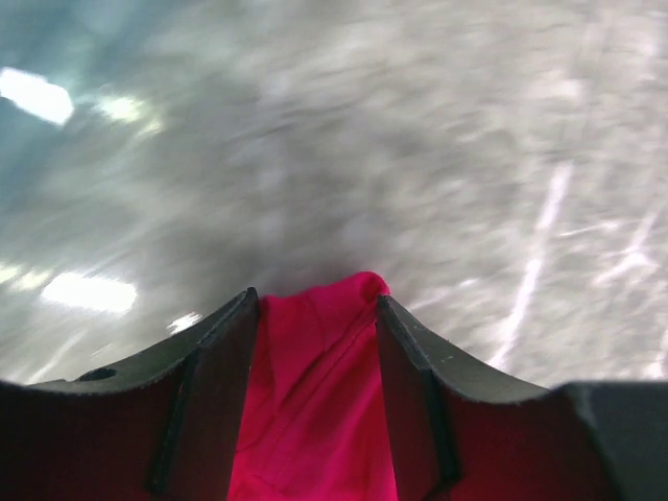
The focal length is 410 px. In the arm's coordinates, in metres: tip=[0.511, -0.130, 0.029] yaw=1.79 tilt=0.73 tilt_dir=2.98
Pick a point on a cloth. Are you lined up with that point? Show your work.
Cloth: pixel (314, 443)
Where the gripper would land, going straight down: (309, 293)
Offset right in the picture ~ 0.001 m
Offset up in the picture ~ -0.062 m
Picture right, in the arm's axes = (cos(yaw), sin(yaw)) = (cos(1.79), sin(1.79)) = (-0.217, 0.976)
Picture up, in the arm's axes = (-sin(yaw), cos(yaw)) = (-0.976, -0.217)
Move = offset right * picture right + offset up * picture up = 0.001 * (-0.217, 0.976) + (-0.062) * (-0.976, -0.217) = (0.060, 0.014) m
Goal = tip + move = (0.511, -0.130) + (0.060, 0.014) = (0.571, -0.116) m
Distance to move = sqrt(0.060**2 + 0.014**2) = 0.062 m
Lined up (within 0.02 m)? 0.062 >= 0.02, so no
